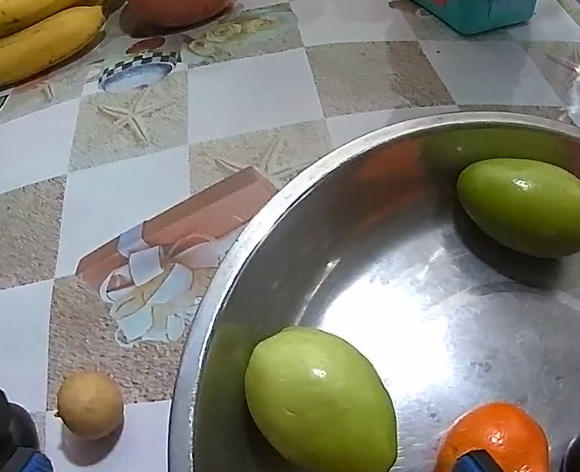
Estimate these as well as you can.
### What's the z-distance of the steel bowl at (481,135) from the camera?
Roughly 173 millimetres.

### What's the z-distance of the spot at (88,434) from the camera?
Roughly 140 millimetres.

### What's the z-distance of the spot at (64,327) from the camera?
Roughly 181 millimetres.

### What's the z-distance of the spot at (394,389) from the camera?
Roughly 154 millimetres.

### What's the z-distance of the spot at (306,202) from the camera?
Roughly 163 millimetres.

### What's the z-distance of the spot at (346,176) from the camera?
Roughly 169 millimetres.

